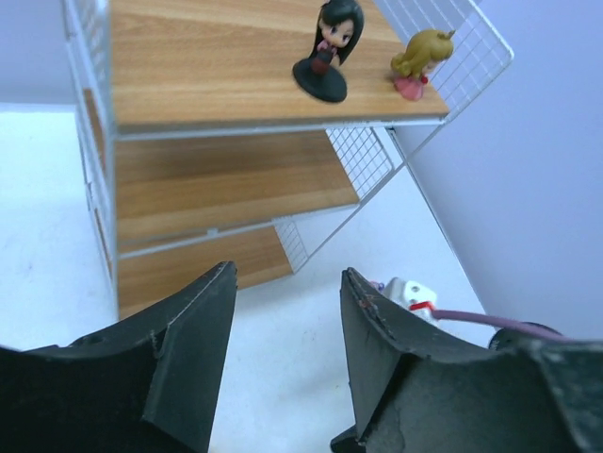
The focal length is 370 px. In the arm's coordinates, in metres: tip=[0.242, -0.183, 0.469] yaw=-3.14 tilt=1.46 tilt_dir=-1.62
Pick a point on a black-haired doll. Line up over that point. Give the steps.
Black-haired doll: pixel (340, 24)
Where the gripper would land: (166, 404)
Error right in the picture ≈ 0.031 m
Error up in the picture ≈ 0.195 m
Picture right, in the arm's axes = (cos(yaw), sin(yaw)) = (cos(-3.14), sin(-3.14)) = (-1.000, -0.002)
Picture up, in the arm's axes = (-sin(yaw), cos(yaw)) = (0.002, -1.000)
Move = error right × picture right + error up × picture up = 0.031 × (-1.000, -0.002) + 0.195 × (0.002, -1.000) = (-0.031, -0.195) m
Target = tip + move = (0.242, -0.183) + (-0.031, -0.195) = (0.211, -0.378) m
Length of the move = √((-0.031)² + (-0.195)²) = 0.197 m
Already lined up (within 0.02 m)? 0.197 ≥ 0.02, so no
